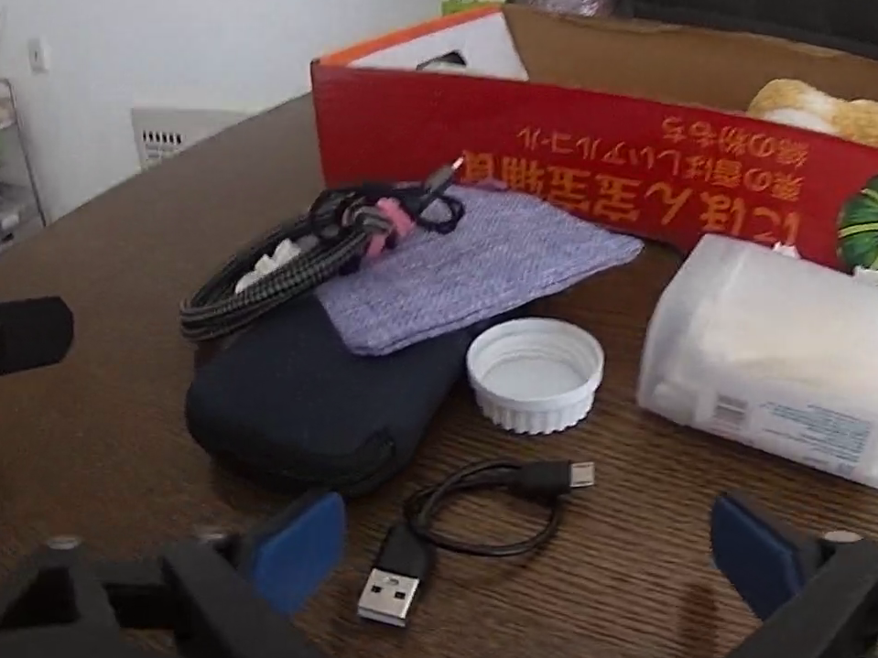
Prompt: Taking horizontal pixel position as a number rising toward the right, does the white ribbed cap near column 534, row 373 score lower than the white plastic jar?
Response: yes

Prompt: To shift a zoomed-in viewing window from the white plastic jar over to the white ribbed cap near column 534, row 373, would the window move right or left?
Response: left

Prompt: Would you need to subtract from the red cardboard box near column 657, row 188's x-coordinate to reach the centre's x?
Response: yes

